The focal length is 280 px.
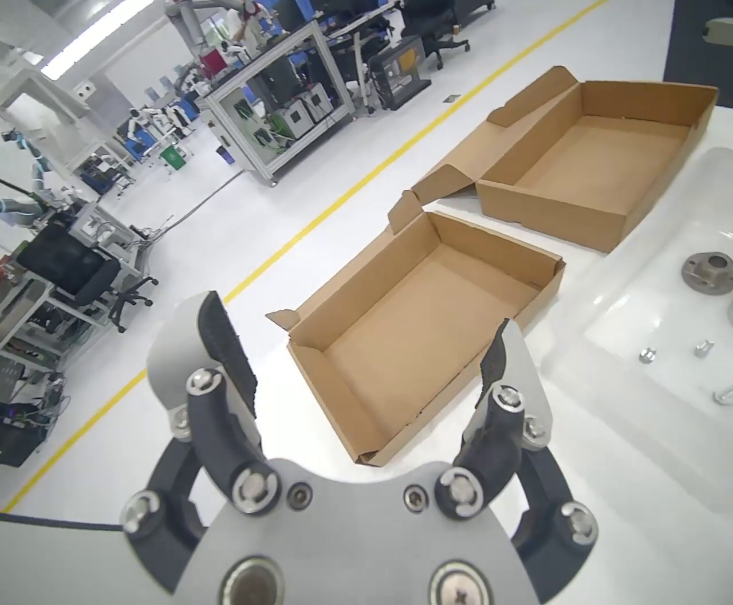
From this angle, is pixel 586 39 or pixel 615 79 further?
pixel 586 39

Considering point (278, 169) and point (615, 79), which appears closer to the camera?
point (615, 79)

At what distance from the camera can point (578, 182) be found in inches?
16.74

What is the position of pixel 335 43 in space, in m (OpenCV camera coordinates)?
(-0.205, -2.501, 2.476)

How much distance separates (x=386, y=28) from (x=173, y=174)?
431.9 centimetres

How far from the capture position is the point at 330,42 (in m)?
2.466

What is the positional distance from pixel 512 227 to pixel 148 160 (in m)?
7.690

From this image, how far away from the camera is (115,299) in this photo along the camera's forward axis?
2.634 metres

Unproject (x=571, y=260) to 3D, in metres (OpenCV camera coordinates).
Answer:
(0.293, -0.062, 0.364)

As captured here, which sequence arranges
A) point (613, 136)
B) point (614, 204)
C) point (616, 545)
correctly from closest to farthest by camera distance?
point (616, 545), point (614, 204), point (613, 136)

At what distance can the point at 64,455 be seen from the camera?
1921 mm

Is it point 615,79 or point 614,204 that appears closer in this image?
point 614,204

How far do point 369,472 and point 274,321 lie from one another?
294 millimetres

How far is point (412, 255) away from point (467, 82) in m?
2.760

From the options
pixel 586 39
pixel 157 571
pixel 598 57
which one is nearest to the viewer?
pixel 157 571

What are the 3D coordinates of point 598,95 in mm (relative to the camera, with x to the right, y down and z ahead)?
(448, -391, 460)

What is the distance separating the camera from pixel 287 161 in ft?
8.619

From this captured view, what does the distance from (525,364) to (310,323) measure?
38.0cm

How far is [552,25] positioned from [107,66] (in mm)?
7134

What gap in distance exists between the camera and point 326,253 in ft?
5.881

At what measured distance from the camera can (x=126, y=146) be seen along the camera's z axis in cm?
541.2

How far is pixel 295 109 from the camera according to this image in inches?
97.73

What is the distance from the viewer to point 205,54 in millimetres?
2244
